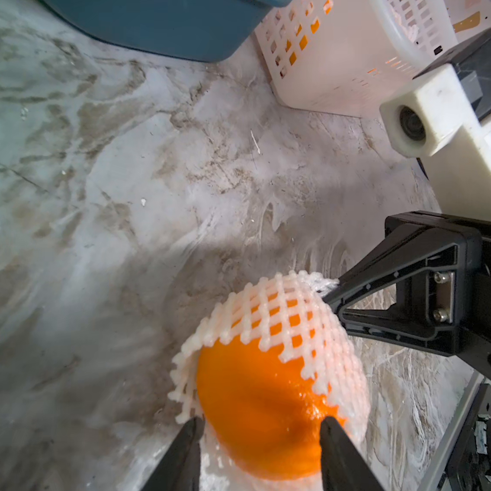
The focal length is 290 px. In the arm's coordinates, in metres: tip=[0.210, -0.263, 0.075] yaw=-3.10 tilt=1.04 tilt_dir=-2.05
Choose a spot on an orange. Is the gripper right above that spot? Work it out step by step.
Orange: at (263, 408)
Where the gripper would land: (255, 432)
Error right in the picture ~ 0.002 m
Error up in the picture ~ 0.007 m
Picture right, in the arm's axes = (cos(yaw), sin(yaw)) = (cos(-3.10), sin(-3.10)) = (-0.999, -0.042)
Picture up, in the arm's axes = (-sin(yaw), cos(yaw)) = (0.042, -0.999)
Move = error right * picture right + error up * picture up = 0.002 * (-0.999, -0.042) + 0.007 * (0.042, -0.999) = (-0.002, -0.007) m
Goal = tip + move = (0.210, -0.263) + (-0.002, -0.007) = (0.208, -0.270) m
Length of the move = sqrt((-0.002)**2 + (-0.007)**2) = 0.007 m
Lined up (within 0.02 m)? 0.007 < 0.02, so yes
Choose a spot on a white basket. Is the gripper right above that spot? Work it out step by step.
White basket: at (344, 49)
Where the gripper would land: (255, 432)
Error right in the picture ~ 0.058 m
Error up in the picture ~ 0.210 m
Picture right, in the arm's axes = (cos(yaw), sin(yaw)) = (cos(-3.10), sin(-3.10)) = (-0.999, -0.042)
Picture up, in the arm's axes = (-sin(yaw), cos(yaw)) = (0.042, -0.999)
Move = error right * picture right + error up * picture up = 0.058 * (-0.999, -0.042) + 0.210 * (0.042, -0.999) = (-0.049, -0.212) m
Goal = tip + move = (0.210, -0.263) + (-0.049, -0.212) = (0.161, -0.475) m
Length of the move = sqrt((-0.049)**2 + (-0.212)**2) = 0.218 m
Lined up (within 0.02 m)? 0.218 >= 0.02, so no
